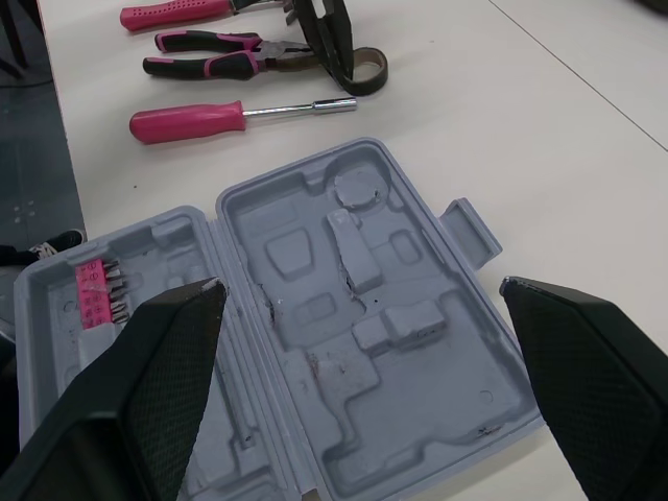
extra camera distance the point at 409,70 compared to the point at 466,270 (cm) = 9.9
foreground pick, the point at 333,43 vs the point at 317,439 = point at 317,439
farther one between the point at 290,480 and the point at 630,470 = point at 290,480
the point at 69,301 distance from viewpoint (cm) = 24.5
the point at 69,301–the point at 317,439 distance (cm) = 17.2
